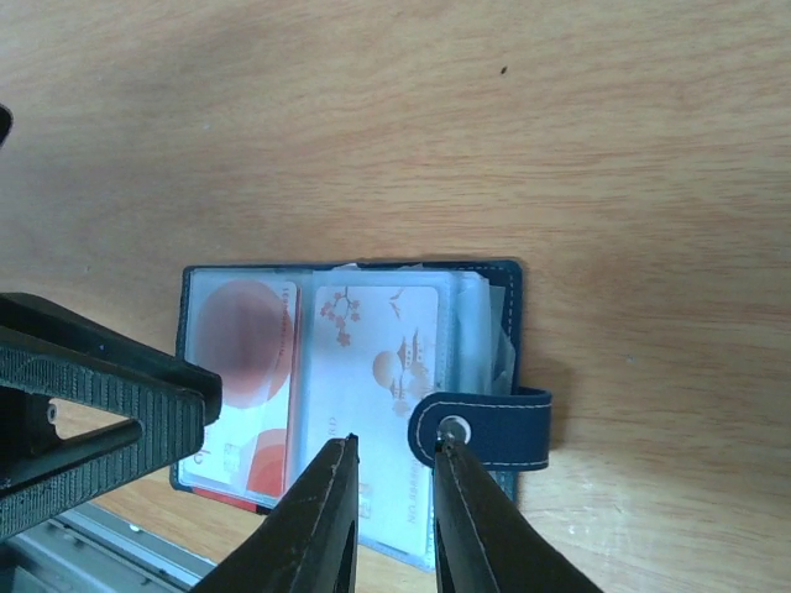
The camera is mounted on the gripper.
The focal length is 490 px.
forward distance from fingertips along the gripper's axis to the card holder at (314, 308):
93 millimetres
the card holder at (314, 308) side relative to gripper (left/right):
left
